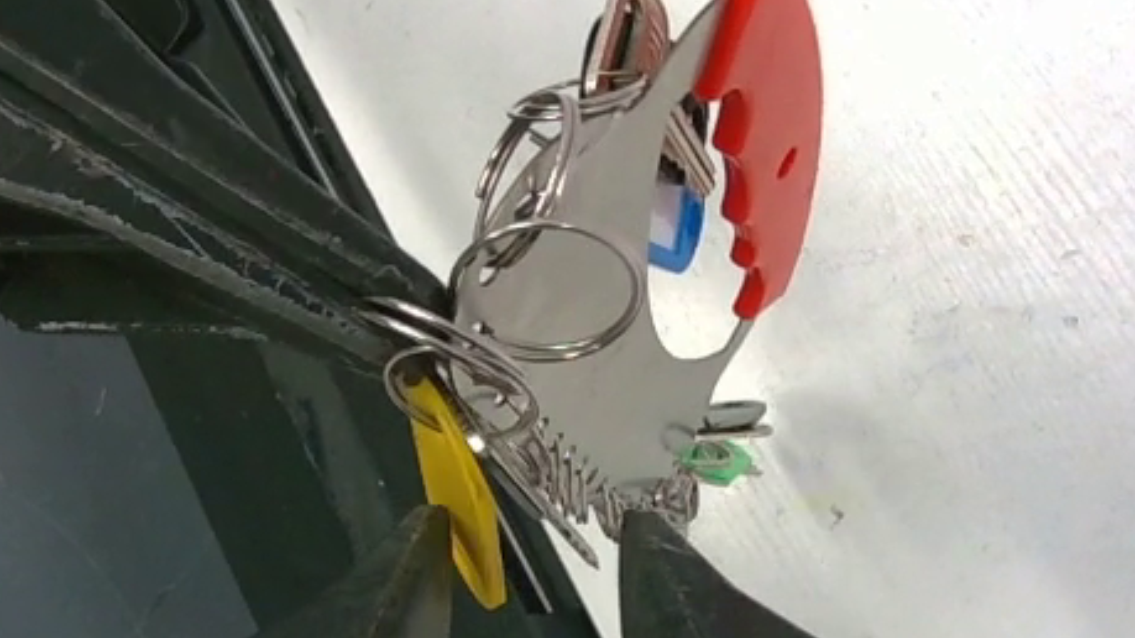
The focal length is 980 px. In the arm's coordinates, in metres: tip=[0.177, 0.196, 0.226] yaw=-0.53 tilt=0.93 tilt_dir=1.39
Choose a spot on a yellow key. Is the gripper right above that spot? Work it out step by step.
Yellow key: at (453, 478)
Where the gripper would land: (798, 445)
Error right in the picture ~ -0.002 m
Error up in the picture ~ 0.008 m (as if seen from straight overhead; perspective puts the point's pixel below the landing spot)
Picture right, in the arm's axes = (cos(yaw), sin(yaw)) = (cos(-0.53), sin(-0.53)) = (0.863, -0.506)
Picture up, in the arm's axes = (-sin(yaw), cos(yaw)) = (0.506, 0.863)
Move = error right * picture right + error up * picture up = -0.002 * (0.863, -0.506) + 0.008 * (0.506, 0.863) = (0.002, 0.008) m
Goal = tip + move = (0.177, 0.196) + (0.002, 0.008) = (0.179, 0.204) m
Distance to move = sqrt(0.002**2 + 0.008**2) = 0.008 m
Lined up (within 0.02 m)? 0.008 < 0.02, so yes
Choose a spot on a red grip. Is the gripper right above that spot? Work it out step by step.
Red grip: at (762, 65)
Where the gripper would land: (798, 445)
Error right in the picture ~ 0.032 m (as if seen from straight overhead; perspective puts the point's pixel left of the landing spot)
Error up in the picture ~ 0.071 m
Picture right, in the arm's axes = (cos(yaw), sin(yaw)) = (cos(-0.53), sin(-0.53)) = (0.863, -0.506)
Picture up, in the arm's axes = (-sin(yaw), cos(yaw)) = (0.506, 0.863)
Move = error right * picture right + error up * picture up = 0.032 * (0.863, -0.506) + 0.071 * (0.506, 0.863) = (0.064, 0.045) m
Goal = tip + move = (0.177, 0.196) + (0.064, 0.045) = (0.241, 0.241) m
Distance to move = sqrt(0.064**2 + 0.045**2) = 0.078 m
Lined up (within 0.02 m)? 0.078 >= 0.02, so no
